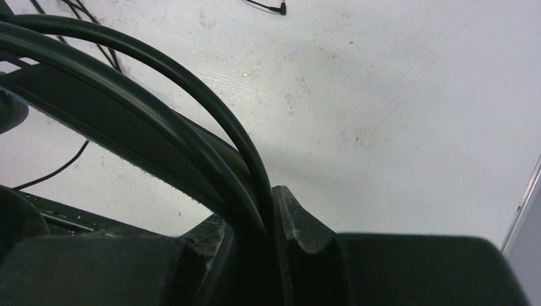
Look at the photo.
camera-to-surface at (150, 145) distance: 8.0 centimeters
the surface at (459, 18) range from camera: 36.9 centimeters
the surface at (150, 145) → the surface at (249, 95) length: 30.8 centimeters
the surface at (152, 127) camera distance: 7.9 centimeters
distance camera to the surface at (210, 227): 8.3 centimeters
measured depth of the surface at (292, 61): 37.4 centimeters
